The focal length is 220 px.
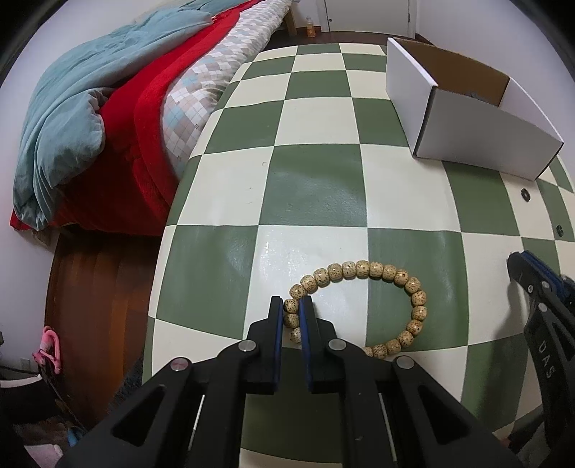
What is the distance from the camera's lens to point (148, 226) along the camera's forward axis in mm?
445

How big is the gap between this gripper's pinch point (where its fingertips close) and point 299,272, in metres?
0.02

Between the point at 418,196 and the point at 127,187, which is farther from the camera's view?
the point at 127,187

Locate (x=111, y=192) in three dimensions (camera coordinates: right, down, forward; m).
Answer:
(-0.380, -0.110, 0.347)

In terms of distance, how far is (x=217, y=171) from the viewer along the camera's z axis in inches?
7.12

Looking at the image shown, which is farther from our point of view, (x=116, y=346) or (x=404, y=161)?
(x=116, y=346)

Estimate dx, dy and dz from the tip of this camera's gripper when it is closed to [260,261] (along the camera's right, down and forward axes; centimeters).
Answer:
(-1.8, -2.3, 1.2)

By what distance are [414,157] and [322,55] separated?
24.8cm

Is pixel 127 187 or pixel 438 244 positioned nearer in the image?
pixel 438 244

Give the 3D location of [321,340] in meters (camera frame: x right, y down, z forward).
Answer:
(0.013, 0.037, 0.080)

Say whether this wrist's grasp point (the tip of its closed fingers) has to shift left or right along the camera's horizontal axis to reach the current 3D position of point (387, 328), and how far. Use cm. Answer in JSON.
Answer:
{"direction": "right", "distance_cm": 5.7}

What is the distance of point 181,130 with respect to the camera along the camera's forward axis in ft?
0.83

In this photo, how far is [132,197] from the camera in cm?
35.5

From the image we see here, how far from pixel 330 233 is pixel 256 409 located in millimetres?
124

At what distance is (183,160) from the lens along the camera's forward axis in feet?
0.93

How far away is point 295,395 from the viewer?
0.354 ft

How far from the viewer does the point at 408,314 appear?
11.3 cm

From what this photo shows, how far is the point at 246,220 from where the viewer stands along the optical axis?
15.6 cm

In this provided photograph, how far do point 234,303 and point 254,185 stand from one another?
8.9cm

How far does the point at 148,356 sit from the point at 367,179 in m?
0.22

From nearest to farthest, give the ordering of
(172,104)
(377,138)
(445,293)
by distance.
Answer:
(445,293) < (377,138) < (172,104)

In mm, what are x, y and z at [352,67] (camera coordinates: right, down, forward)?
(86, -240, 219)

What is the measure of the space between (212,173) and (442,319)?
0.21 metres

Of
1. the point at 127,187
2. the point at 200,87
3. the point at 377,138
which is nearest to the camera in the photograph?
the point at 377,138

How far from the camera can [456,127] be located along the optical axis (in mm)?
108

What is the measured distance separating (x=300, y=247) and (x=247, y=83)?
25.2cm

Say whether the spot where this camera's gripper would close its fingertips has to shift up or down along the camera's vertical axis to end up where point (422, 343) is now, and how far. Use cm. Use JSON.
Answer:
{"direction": "down", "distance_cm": 2.4}
